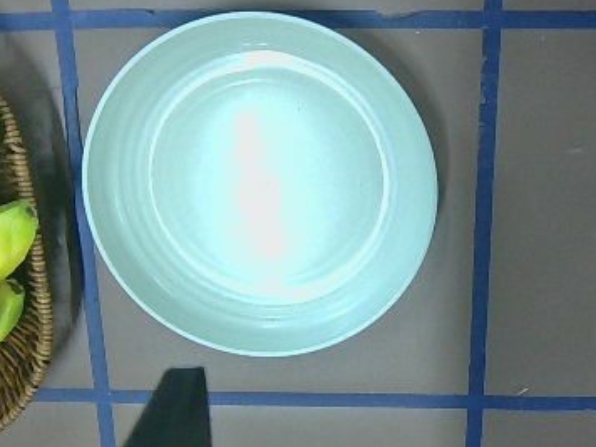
Is the gripper currently to the right of the plate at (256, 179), so that it must move left? (yes/no) Answer: yes
If the hand keeps moving straight where it points, how far until the fingertips are level with the plate? Roughly is fine. Write numbers in words. Answer: two hundred ninety-one millimetres
